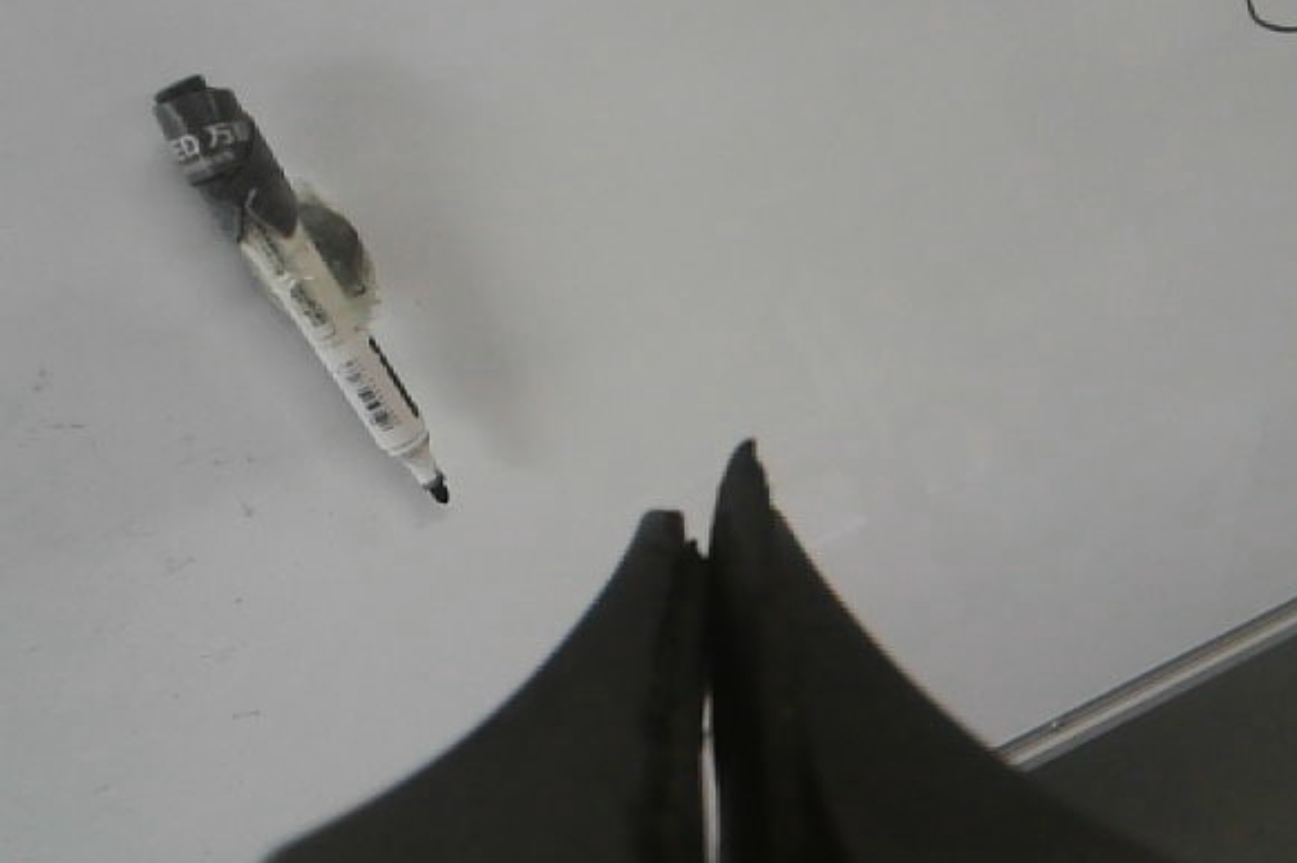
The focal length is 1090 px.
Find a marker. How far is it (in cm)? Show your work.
Position in the image: (300, 247)
Opposite edges: (179, 80), (417, 408)
Size in the image = sqrt((417 - 179)^2 + (408 - 80)^2) = 405 px
Actual size: about 10.6 cm
Depth = focal length * actual size / size in the image = 1090 * 10.6 / 405 = 28.5 cm
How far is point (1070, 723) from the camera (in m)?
0.45
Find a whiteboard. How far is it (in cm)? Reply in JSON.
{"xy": [911, 168], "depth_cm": 36.1}
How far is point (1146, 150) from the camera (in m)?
0.38
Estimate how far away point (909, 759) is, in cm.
7.3
